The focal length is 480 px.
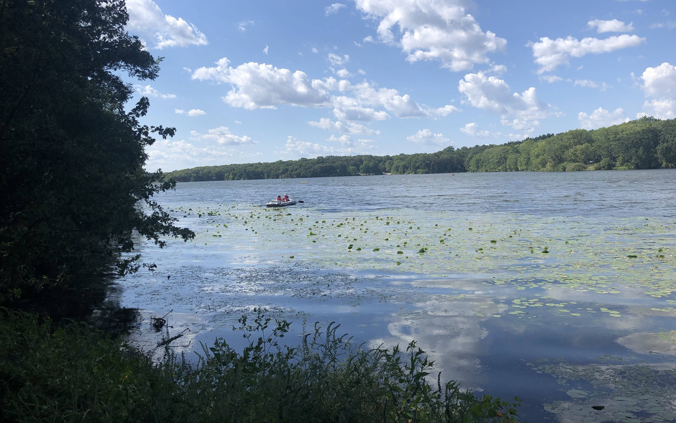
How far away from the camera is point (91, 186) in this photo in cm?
826

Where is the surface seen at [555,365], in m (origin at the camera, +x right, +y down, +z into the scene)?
(3.30, 2.33, 7.32)

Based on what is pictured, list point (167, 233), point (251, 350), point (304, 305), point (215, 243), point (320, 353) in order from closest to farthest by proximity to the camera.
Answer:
point (251, 350) < point (320, 353) < point (304, 305) < point (167, 233) < point (215, 243)

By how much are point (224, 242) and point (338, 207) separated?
2337 cm

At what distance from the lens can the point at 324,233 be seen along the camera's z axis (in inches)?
948

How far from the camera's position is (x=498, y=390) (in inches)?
258

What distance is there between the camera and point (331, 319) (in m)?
9.77

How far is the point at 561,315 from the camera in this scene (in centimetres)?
962

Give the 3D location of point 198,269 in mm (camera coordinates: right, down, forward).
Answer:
(-4505, 1885, 15617)

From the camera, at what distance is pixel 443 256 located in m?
16.5

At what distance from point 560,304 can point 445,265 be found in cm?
481

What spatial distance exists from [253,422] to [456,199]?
48.7m

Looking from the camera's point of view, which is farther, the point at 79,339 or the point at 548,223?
the point at 548,223

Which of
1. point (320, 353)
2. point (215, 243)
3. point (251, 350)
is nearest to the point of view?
point (251, 350)

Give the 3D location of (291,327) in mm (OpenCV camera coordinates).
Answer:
(-891, 2219, 9281)

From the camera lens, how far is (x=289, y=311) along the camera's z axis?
1039 centimetres

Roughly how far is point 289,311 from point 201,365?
11.1 feet

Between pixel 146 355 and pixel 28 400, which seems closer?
pixel 28 400

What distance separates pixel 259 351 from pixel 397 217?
26553 mm

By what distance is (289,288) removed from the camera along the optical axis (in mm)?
12594

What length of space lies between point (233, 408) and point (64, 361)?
203 centimetres

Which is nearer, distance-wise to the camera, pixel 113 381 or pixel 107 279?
pixel 113 381

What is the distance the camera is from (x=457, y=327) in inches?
358
